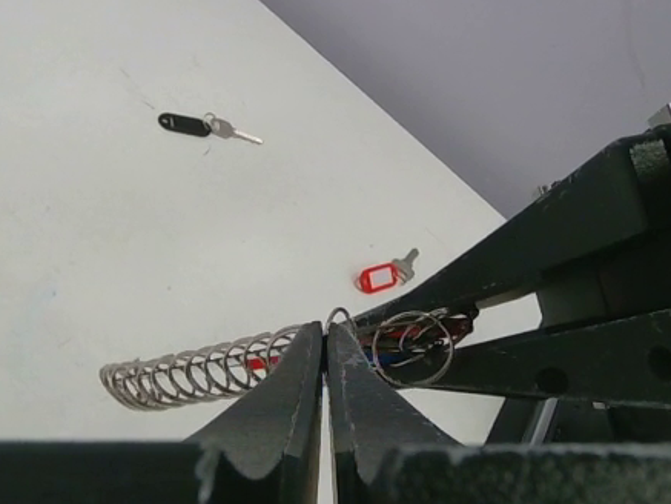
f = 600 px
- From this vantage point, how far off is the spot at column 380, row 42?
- 0.774 meters.
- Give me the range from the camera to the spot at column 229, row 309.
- Roughly 0.445 meters.
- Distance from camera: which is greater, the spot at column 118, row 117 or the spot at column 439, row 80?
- I'd go with the spot at column 439, row 80.
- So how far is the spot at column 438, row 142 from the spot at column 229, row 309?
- Roughly 0.446 meters.
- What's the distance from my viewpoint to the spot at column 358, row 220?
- Estimated at 0.589 meters.
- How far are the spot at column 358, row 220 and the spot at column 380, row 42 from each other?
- About 0.302 meters apart.
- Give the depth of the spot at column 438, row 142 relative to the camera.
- I'd estimate 0.791 meters.
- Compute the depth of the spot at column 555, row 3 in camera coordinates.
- About 0.661 meters from the camera.
